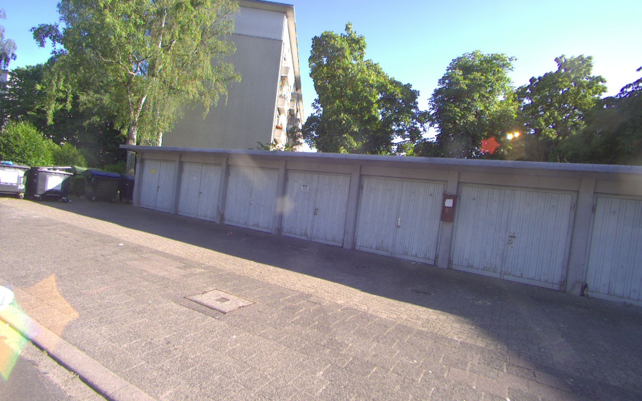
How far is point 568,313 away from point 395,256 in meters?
4.29

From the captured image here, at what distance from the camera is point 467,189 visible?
8752mm

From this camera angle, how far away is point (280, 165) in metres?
11.6

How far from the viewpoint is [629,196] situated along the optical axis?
7111 mm

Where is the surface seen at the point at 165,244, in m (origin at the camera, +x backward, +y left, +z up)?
(-7.68, 3.66, -0.79)

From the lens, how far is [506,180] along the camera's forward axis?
821cm

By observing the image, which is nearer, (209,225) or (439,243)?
(439,243)

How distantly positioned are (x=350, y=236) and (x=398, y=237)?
1461 mm

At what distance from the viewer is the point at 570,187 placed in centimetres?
758

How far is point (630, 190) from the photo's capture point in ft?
23.2

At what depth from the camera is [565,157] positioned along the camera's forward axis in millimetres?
15622

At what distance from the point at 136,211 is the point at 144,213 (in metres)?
0.59

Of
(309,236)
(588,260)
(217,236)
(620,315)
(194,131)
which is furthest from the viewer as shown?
(194,131)

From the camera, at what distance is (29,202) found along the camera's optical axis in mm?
12736

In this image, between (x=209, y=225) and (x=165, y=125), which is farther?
(x=165, y=125)

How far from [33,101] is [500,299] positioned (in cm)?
5166

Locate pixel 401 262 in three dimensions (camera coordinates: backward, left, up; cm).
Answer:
(-911, -217, -140)

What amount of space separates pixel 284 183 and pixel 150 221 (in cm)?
501

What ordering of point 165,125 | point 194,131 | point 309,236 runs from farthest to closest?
1. point 194,131
2. point 165,125
3. point 309,236

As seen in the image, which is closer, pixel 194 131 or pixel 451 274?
pixel 451 274

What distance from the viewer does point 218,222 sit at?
512 inches

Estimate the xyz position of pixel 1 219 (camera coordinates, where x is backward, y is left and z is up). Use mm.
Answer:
(-8474, 8248, -243)

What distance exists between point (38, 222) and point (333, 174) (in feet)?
26.8
